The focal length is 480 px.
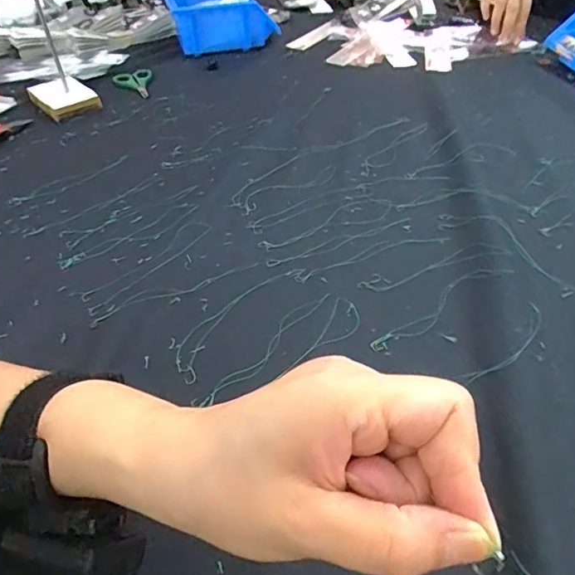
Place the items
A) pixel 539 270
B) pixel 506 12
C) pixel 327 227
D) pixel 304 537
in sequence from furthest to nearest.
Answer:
pixel 506 12 > pixel 327 227 > pixel 539 270 > pixel 304 537

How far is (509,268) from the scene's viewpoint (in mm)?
419

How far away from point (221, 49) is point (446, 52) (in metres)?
0.386

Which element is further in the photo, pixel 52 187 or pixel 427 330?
pixel 52 187

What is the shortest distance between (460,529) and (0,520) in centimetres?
24.9

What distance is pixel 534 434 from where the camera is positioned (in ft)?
1.016

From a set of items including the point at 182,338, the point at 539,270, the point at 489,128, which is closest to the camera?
the point at 182,338

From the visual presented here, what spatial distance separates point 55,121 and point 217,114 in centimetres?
22.4

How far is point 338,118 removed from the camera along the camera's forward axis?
0.642 m

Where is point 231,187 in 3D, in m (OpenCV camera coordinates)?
(-0.062, -0.112, 0.530)

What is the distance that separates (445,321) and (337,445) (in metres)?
0.261

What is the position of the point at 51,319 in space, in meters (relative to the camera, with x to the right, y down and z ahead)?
(-0.197, 0.026, 0.396)

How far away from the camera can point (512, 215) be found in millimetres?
488

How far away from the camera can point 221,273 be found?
0.436m

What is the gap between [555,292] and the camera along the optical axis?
0.406 m

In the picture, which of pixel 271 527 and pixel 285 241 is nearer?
pixel 271 527

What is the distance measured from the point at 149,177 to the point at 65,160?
12.4 cm

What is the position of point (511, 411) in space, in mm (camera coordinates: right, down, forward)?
(146, 81, 318)

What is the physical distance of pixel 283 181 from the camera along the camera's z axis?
1.782ft

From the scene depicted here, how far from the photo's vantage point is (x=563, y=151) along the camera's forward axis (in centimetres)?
57.9

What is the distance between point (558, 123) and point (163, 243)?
53.5 cm

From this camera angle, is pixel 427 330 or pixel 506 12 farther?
pixel 506 12

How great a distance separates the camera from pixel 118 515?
0.237m
